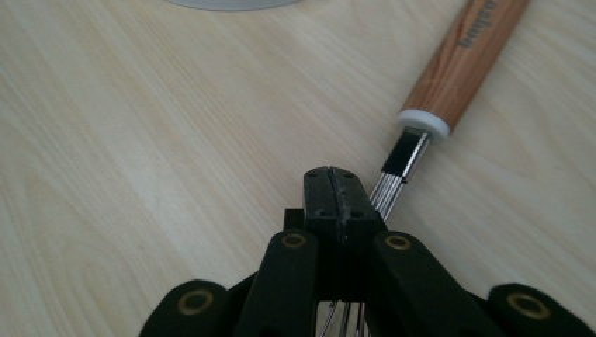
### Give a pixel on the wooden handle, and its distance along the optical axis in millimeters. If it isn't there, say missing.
(461, 59), 120 millimetres

